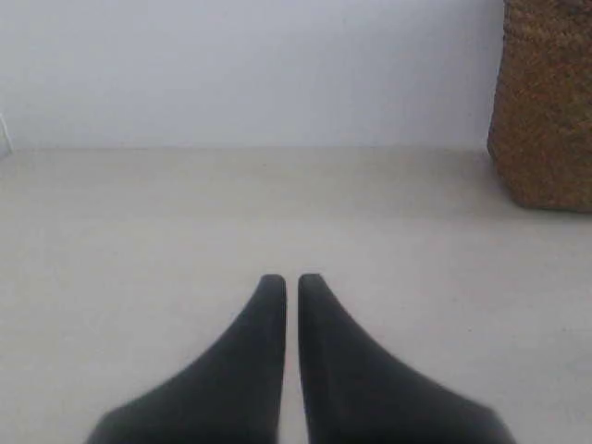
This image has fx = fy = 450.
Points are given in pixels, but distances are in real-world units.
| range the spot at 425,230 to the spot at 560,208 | 15.4 centimeters. |
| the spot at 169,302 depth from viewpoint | 40.8 centimeters. |
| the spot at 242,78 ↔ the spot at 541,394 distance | 51.0 centimeters. |
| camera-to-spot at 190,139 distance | 69.9 centimeters. |
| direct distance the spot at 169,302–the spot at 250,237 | 11.8 centimeters. |
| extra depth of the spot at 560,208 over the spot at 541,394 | 19.3 centimeters. |
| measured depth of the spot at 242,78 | 64.3 centimeters. |
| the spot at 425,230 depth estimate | 49.3 centimeters. |
